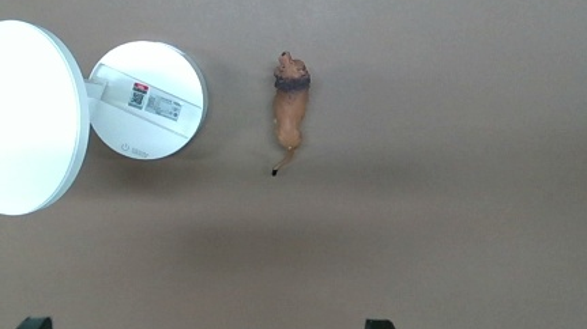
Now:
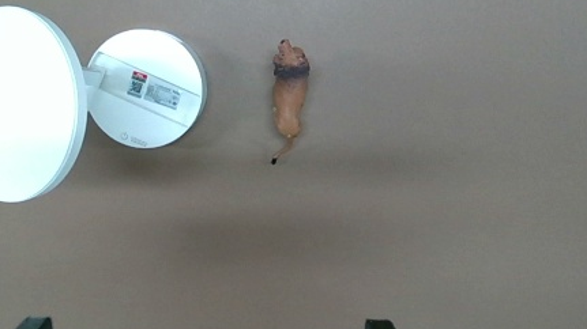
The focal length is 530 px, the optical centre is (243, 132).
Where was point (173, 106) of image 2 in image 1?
[174, 118]
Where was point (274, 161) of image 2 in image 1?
[274, 172]
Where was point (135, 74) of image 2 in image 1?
[136, 85]
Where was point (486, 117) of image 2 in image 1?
[486, 129]
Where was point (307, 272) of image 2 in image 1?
[307, 284]
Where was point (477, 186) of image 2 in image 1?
[477, 198]
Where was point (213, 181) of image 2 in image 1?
[213, 192]
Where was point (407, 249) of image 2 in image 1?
[408, 261]
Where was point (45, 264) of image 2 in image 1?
[45, 275]
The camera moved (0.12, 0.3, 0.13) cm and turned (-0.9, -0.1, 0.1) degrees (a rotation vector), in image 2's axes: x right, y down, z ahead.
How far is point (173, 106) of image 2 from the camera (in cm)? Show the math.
In image 1: (174, 118)
Lens distortion: small
Without the rotation = (174, 118) rotated by (0.9, 0.1, -0.1) degrees = (175, 110)
Disparity in y = 110 - 106 = 4 px, too small to triangulate
Depth ~ 52.3 cm
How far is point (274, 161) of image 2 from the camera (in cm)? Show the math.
In image 1: (274, 172)
Lens distortion: small
Without the rotation = (274, 172) rotated by (0.9, 0.1, -0.1) degrees = (275, 164)
Disparity in y = 164 - 161 = 3 px, too small to triangulate
Depth ~ 55.6 cm
